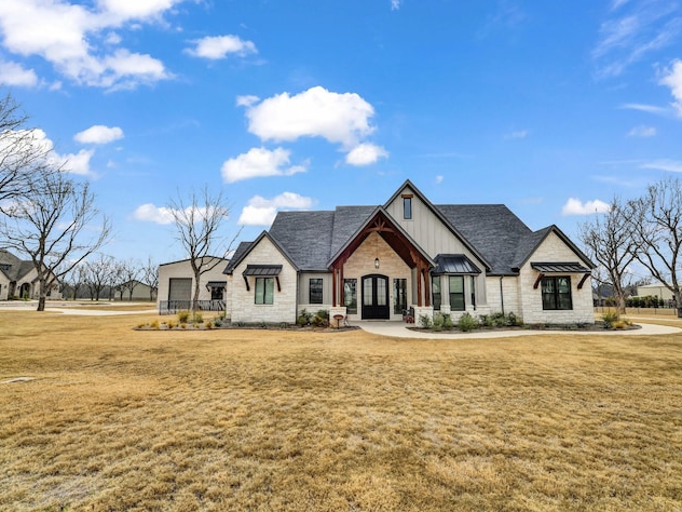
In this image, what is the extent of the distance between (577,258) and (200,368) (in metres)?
20.1

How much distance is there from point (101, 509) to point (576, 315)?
21825 millimetres

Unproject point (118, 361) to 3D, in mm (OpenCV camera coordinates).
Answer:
(-6335, 2993, 9295)

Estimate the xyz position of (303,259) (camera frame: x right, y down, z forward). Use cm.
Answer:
(-234, 24, 2057)

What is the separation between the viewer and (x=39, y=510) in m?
2.99

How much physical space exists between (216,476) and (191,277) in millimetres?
39473

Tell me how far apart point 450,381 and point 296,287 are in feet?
42.6

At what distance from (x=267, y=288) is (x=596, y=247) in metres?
37.3

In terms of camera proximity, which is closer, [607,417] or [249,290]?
[607,417]

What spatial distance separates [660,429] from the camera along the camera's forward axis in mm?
4922

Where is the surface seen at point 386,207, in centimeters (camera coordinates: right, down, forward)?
(275, -287, 1971)

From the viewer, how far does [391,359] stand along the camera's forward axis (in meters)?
9.48

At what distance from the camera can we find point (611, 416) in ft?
17.8

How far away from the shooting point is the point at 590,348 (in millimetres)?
11386

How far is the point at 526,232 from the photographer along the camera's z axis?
21470 mm

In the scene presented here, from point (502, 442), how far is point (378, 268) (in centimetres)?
1633

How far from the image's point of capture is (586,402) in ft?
19.9

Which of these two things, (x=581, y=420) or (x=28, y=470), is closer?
(x=28, y=470)

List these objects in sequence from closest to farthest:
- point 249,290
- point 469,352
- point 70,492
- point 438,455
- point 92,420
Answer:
point 70,492 < point 438,455 < point 92,420 < point 469,352 < point 249,290

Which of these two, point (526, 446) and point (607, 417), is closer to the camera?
point (526, 446)

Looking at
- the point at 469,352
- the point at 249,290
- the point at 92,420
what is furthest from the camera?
the point at 249,290

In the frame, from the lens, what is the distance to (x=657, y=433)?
4.77 metres

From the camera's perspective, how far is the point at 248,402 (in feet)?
19.5
